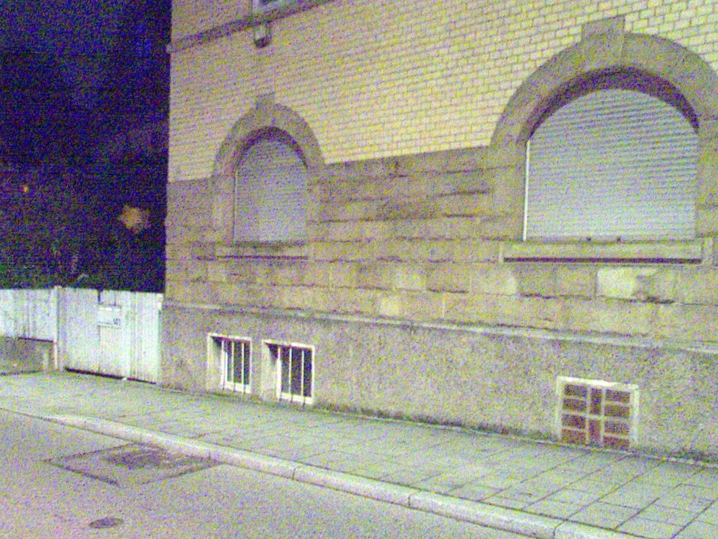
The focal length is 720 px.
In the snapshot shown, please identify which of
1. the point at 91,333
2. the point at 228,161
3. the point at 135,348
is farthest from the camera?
the point at 91,333

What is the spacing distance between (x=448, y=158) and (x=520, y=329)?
192 cm

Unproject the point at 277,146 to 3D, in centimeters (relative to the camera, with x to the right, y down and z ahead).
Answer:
(-108, -159, 968)

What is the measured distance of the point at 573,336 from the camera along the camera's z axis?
649cm

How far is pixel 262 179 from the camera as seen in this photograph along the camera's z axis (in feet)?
32.4

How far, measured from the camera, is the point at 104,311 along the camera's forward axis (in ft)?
40.6

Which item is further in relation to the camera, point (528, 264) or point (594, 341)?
point (528, 264)

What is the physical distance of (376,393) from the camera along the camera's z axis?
8.00 metres

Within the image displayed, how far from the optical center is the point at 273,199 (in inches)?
382

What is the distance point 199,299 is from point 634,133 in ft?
21.1

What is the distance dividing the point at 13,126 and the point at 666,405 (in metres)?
40.5

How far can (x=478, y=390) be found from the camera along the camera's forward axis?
7132 millimetres

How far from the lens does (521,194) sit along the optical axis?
23.2ft

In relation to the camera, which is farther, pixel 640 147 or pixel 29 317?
pixel 29 317

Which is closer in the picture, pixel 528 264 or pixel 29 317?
pixel 528 264

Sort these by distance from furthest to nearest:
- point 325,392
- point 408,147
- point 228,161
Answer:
point 228,161 → point 325,392 → point 408,147

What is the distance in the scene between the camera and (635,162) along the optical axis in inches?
253

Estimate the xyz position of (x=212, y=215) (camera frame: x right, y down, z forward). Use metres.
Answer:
(-2.07, -0.74, 10.27)

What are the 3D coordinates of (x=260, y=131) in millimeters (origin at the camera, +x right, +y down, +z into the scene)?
(-1313, -1799, 9770)

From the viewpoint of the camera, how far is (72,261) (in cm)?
1601

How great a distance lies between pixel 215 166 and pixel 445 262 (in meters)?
4.20

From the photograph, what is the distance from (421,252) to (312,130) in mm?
2288

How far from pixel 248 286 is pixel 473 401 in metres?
3.80
